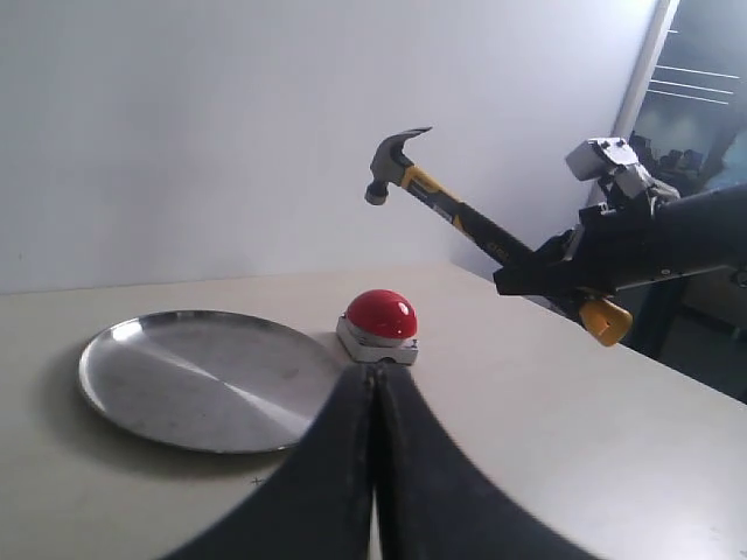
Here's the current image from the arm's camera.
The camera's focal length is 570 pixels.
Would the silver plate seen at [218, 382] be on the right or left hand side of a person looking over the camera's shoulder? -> Left.
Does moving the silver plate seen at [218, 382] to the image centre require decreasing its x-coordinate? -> No.
